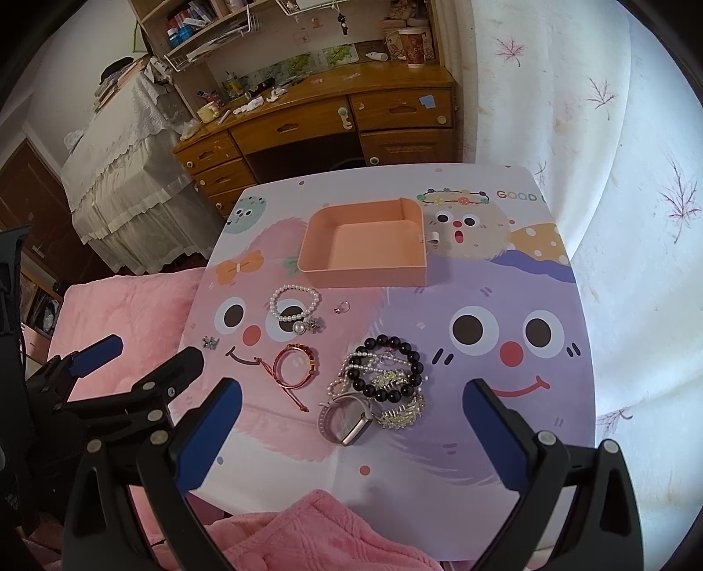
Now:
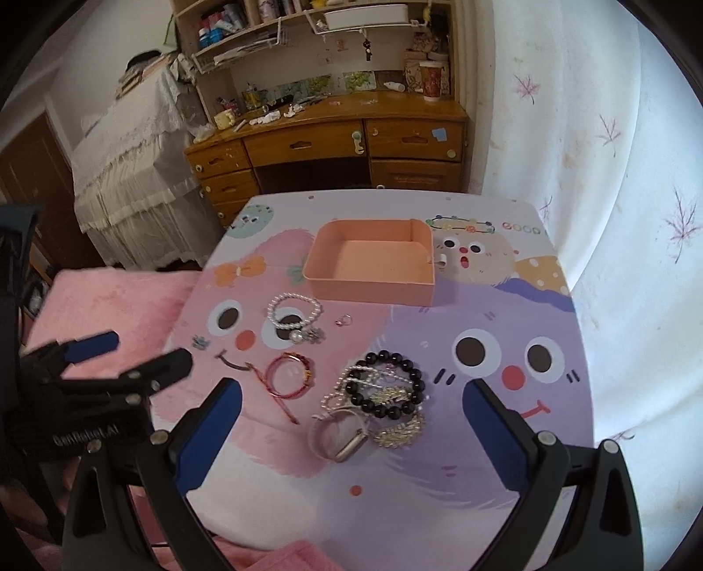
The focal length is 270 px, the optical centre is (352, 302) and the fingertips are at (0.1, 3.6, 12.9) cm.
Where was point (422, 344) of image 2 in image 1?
[419, 325]
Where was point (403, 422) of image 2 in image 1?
[403, 404]
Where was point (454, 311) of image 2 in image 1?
[450, 289]
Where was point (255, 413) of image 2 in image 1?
[267, 404]
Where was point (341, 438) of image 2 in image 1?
[347, 423]
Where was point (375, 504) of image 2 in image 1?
[383, 482]
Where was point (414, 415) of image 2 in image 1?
[414, 397]
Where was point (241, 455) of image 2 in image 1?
[257, 445]
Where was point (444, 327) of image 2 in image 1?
[440, 307]
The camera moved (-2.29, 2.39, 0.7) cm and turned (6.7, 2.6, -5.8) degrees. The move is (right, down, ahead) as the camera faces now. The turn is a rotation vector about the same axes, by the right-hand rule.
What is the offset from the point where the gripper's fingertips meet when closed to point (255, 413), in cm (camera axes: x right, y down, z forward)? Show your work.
Match in image 1: (267, 404)
Lens distortion: too large to triangulate
Depth ≈ 30.3 cm
Right of the camera ≈ -12.2 cm
Down from the camera ≈ 13.9 cm
Offset = (right, down, depth) − fingertips = (-12.2, 13.9, 30.3) − (0.1, 3.6, 12.9) = (-12.3, 10.3, 17.4) cm
Would closing now pinch that exact spot? no
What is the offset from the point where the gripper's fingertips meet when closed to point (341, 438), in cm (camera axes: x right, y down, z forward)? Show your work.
Match in image 1: (347, 423)
Lens distortion: too large to triangulate
Depth ≈ 27.4 cm
Right of the camera ≈ -1.3 cm
Down from the camera ≈ 15.2 cm
Offset = (right, down, depth) − fingertips = (-1.3, 15.2, 27.4) − (0.1, 3.6, 12.9) = (-1.4, 11.6, 14.5) cm
Would closing now pinch that exact spot? no
